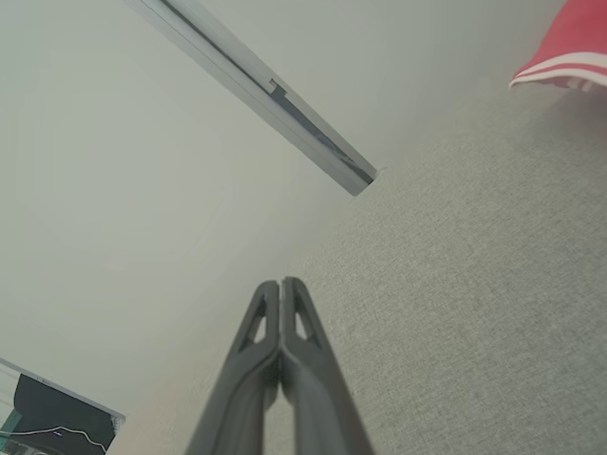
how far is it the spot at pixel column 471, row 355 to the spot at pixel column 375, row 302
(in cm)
9.6 centimetres
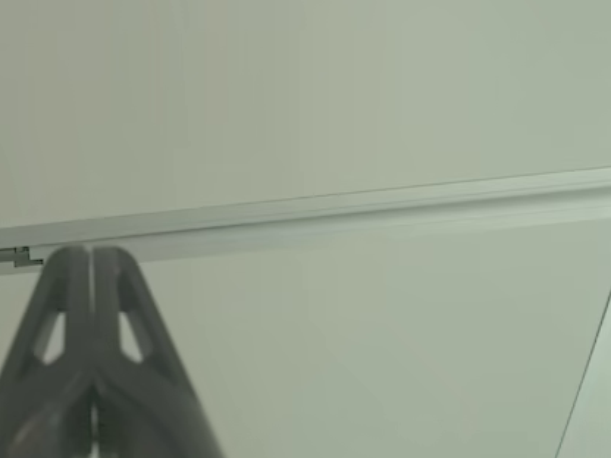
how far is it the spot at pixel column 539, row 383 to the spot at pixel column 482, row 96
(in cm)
50.2 centimetres
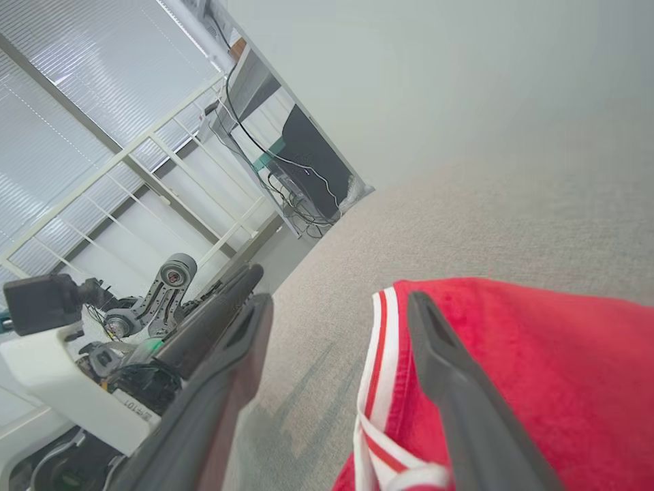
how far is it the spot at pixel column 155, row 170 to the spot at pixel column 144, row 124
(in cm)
30.4 centimetres
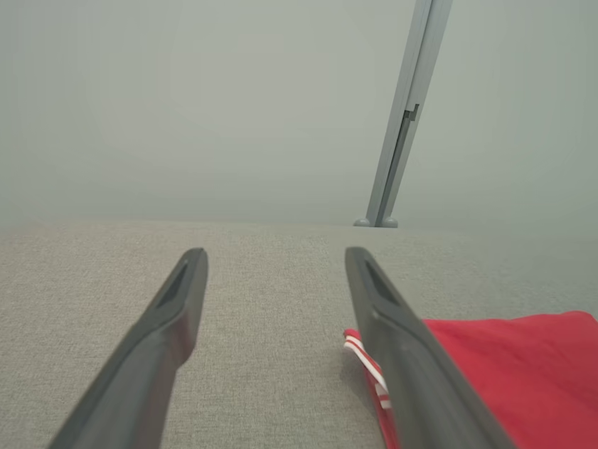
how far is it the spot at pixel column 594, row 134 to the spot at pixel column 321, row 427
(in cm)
98.7 centimetres
